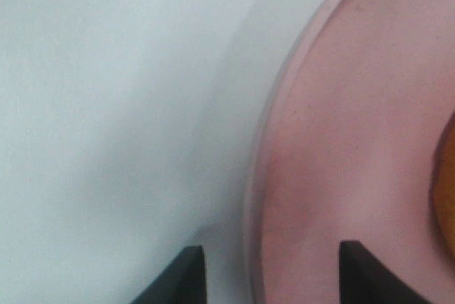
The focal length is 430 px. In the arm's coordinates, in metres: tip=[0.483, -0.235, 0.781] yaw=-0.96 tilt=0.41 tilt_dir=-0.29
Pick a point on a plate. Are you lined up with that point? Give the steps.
Plate: pixel (397, 45)
Where the gripper would land: (237, 241)
Gap right in the image ≈ 0.060 m
Gap up in the image ≈ 0.069 m
Image right, in the arm's axes = (cos(yaw), sin(yaw)) = (cos(-0.96), sin(-0.96)) = (0.574, -0.819)
Image up, in the arm's axes = (-sin(yaw), cos(yaw)) = (0.819, 0.574)
Move = gap right × image right + gap up × image up = 0.060 × (0.574, -0.819) + 0.069 × (0.819, 0.574) = (0.091, -0.010) m
New position = tip + move = (0.483, -0.235) + (0.091, -0.010) = (0.574, -0.245) m
Distance to move = √(0.091² + (-0.010)²) = 0.092 m
Lined up (within 0.02 m)? 0.092 ≥ 0.02, so no
